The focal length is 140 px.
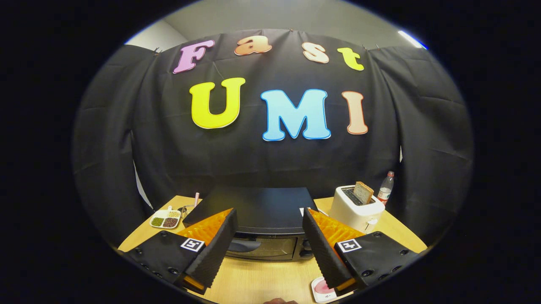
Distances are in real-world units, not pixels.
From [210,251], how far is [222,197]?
13.87 inches

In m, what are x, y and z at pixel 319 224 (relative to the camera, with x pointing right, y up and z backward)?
(0.039, -0.067, -0.102)

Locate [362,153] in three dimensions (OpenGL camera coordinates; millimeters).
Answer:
(576, 27, -777)

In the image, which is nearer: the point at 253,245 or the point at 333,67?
the point at 253,245

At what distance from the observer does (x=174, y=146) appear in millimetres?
670

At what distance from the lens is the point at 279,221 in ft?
0.92

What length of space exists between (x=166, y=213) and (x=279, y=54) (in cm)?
120.5

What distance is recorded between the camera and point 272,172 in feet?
2.47

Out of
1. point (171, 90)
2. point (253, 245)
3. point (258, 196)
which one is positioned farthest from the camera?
point (171, 90)

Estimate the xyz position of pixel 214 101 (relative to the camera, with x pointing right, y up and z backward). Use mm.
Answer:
(-337, 364, -669)

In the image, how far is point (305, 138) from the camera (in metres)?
0.73

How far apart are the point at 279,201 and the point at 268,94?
0.62 meters

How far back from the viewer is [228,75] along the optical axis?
64.8 cm

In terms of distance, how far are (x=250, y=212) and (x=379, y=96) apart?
1125mm

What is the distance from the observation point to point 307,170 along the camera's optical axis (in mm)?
761

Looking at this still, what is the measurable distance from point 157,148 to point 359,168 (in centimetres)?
132.1

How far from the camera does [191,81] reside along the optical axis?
62.6cm

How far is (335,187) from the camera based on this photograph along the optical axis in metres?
0.79

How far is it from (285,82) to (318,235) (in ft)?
2.66

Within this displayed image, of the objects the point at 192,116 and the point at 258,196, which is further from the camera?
the point at 192,116

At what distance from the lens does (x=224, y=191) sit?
43.2 centimetres

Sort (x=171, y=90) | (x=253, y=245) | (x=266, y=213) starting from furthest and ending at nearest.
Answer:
(x=171, y=90), (x=266, y=213), (x=253, y=245)

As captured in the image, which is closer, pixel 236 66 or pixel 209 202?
pixel 209 202
